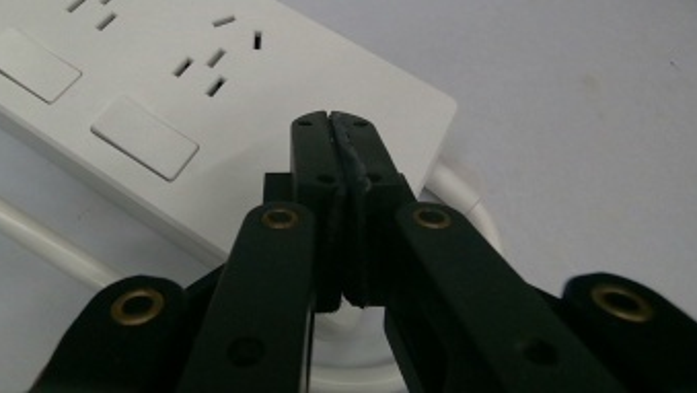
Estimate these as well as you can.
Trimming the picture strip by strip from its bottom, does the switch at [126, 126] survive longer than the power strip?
No.

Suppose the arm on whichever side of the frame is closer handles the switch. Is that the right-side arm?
No.

